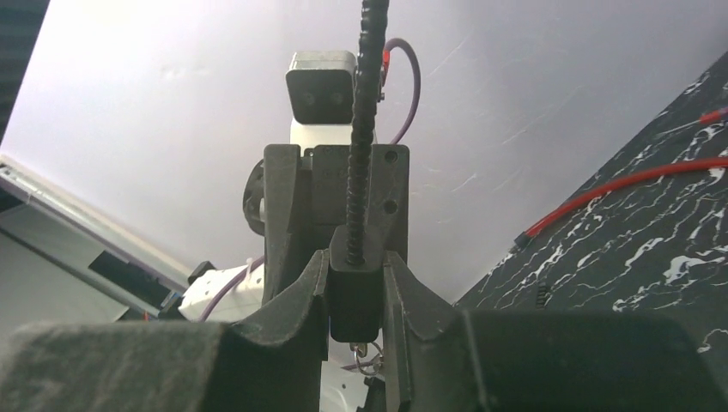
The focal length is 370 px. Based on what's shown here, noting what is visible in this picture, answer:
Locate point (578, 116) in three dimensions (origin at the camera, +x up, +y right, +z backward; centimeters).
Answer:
(16.9, 38.5, -66.6)

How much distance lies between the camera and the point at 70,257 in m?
2.766

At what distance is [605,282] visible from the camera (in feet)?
1.603

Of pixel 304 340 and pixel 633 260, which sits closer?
pixel 304 340

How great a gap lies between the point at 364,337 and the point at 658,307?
0.434 m

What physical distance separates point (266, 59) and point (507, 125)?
45.5cm

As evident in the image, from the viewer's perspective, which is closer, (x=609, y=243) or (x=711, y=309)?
(x=711, y=309)

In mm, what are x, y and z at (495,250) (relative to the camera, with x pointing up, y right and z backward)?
(-85, 277, -785)

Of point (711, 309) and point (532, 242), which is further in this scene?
point (532, 242)

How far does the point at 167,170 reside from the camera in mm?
771

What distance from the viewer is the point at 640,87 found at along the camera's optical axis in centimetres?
63.8

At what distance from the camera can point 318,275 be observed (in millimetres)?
113

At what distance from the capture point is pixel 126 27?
666 mm

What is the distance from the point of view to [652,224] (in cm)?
48.3

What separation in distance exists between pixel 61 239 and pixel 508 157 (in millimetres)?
3384

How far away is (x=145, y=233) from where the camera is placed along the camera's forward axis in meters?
0.838

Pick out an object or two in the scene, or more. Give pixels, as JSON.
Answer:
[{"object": "cable lock", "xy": [354, 293]}, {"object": "ring", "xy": [366, 352]}]

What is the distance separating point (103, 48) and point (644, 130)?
3.152ft
